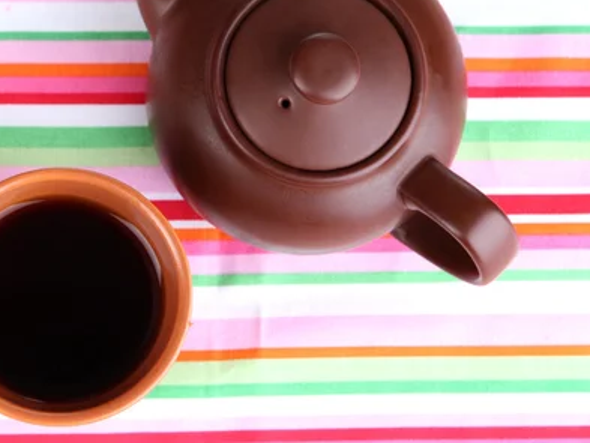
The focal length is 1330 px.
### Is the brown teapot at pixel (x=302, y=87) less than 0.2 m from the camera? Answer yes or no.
no

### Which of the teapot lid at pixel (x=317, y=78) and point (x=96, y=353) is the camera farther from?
point (x=96, y=353)

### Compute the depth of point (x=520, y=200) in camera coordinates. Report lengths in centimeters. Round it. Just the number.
53

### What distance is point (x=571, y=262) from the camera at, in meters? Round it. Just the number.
0.53

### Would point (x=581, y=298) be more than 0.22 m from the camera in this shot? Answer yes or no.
yes

